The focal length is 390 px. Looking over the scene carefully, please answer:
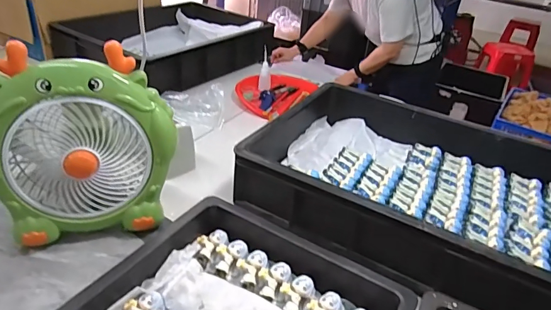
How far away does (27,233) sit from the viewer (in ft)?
1.870

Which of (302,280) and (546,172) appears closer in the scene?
(302,280)

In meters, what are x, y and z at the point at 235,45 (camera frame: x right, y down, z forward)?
(-0.128, -0.352, 1.257)

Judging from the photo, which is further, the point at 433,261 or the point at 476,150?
the point at 476,150

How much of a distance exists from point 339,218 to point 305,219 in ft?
0.206

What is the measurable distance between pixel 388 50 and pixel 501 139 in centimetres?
78.1

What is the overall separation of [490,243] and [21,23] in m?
1.543

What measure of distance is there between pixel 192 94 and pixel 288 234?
0.603 meters

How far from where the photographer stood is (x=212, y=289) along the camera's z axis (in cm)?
47.5

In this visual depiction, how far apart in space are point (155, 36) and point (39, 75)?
3.630ft

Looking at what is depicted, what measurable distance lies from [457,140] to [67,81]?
71.5cm

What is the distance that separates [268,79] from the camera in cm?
115.3

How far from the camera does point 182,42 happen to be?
153.3 centimetres

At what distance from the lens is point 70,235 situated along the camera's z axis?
25.35 inches

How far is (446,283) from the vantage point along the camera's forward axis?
54.7 centimetres

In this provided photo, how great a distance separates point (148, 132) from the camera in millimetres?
553

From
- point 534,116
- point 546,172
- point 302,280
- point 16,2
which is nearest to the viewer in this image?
point 302,280

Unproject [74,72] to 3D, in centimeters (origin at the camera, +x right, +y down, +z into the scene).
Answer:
(-25.3, -10.4, 49.3)

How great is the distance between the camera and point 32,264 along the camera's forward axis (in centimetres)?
58.1

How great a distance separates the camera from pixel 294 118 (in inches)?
31.17

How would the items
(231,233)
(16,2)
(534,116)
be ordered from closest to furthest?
(231,233), (16,2), (534,116)

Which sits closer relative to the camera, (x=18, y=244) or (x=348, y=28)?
(x=18, y=244)

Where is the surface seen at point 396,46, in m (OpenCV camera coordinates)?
(0.446, -0.397, 1.444)
